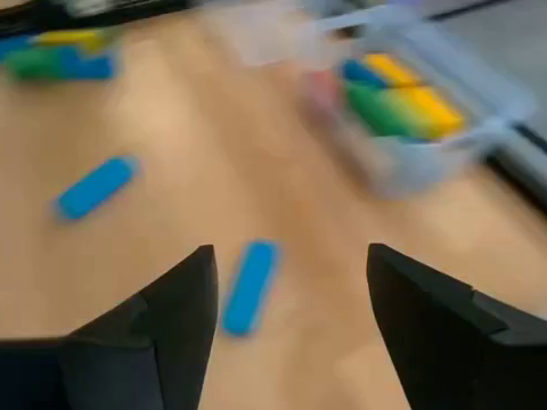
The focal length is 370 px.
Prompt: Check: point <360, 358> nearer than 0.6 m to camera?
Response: Yes.

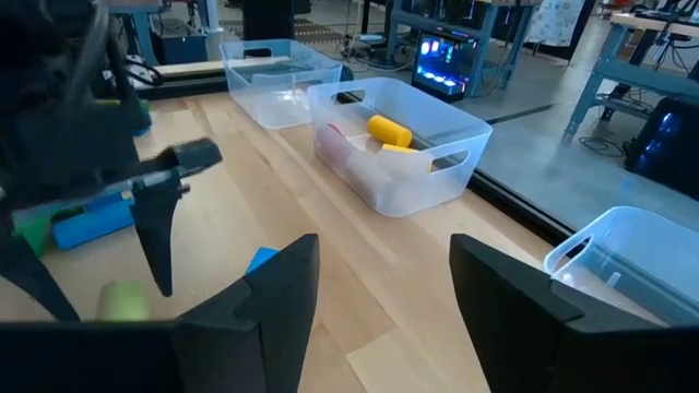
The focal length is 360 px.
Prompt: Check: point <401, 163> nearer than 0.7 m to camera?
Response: Yes.

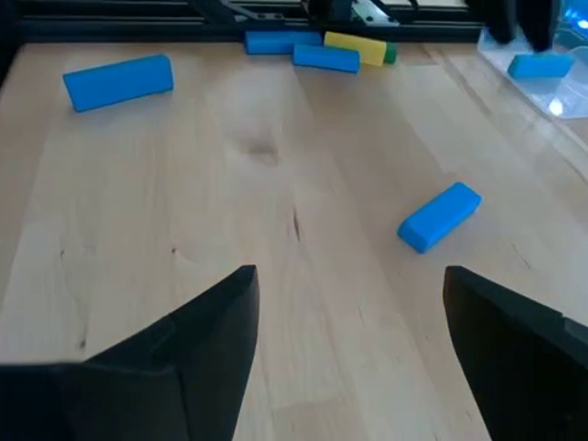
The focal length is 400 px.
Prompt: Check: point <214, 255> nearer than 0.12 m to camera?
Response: No.

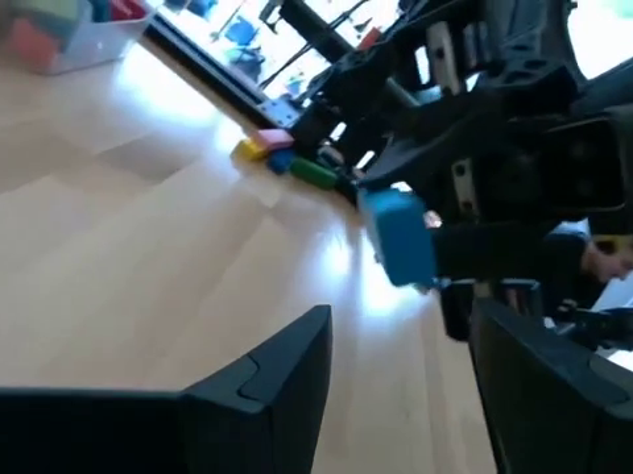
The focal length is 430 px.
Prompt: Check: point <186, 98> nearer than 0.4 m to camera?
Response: No.

